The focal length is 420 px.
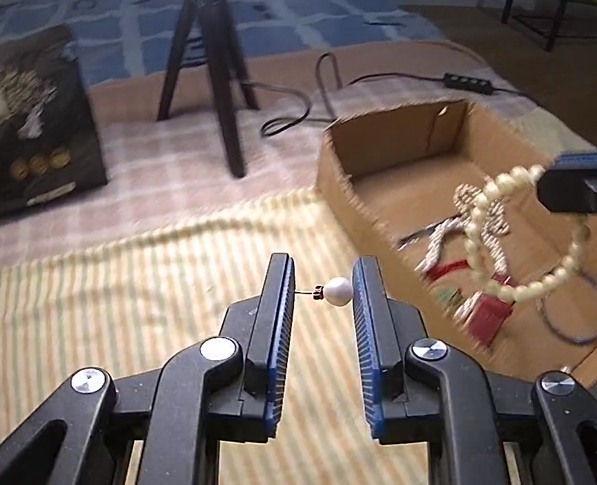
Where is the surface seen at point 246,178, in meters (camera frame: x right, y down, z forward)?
(-0.047, -0.057, 0.376)

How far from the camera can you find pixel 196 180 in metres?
0.37

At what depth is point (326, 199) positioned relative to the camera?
34.4 centimetres

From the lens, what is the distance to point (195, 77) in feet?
1.60

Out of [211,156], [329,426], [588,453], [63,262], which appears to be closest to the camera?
[588,453]

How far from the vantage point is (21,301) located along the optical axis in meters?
0.27

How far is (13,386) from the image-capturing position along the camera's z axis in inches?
8.89

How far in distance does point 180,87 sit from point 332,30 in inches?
12.57

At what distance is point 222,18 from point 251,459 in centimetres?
33.2

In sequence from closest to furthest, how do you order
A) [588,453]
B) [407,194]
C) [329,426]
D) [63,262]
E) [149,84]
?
[588,453]
[329,426]
[63,262]
[407,194]
[149,84]

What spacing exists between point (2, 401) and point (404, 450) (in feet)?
0.83

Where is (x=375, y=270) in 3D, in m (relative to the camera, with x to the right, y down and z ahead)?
(0.021, 0.008, 0.116)

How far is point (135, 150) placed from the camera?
1.287ft

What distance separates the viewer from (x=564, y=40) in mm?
1619

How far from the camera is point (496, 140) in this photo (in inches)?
13.91

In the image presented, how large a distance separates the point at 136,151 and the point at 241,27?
374mm

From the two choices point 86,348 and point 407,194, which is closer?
point 86,348

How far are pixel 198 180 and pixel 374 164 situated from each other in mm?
158

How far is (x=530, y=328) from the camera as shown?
271 mm

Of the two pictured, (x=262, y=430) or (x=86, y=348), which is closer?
(x=262, y=430)

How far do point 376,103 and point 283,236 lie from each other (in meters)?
0.23

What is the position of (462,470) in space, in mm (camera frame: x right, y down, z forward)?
(24, 36, 55)

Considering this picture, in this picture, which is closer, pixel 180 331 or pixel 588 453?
pixel 588 453
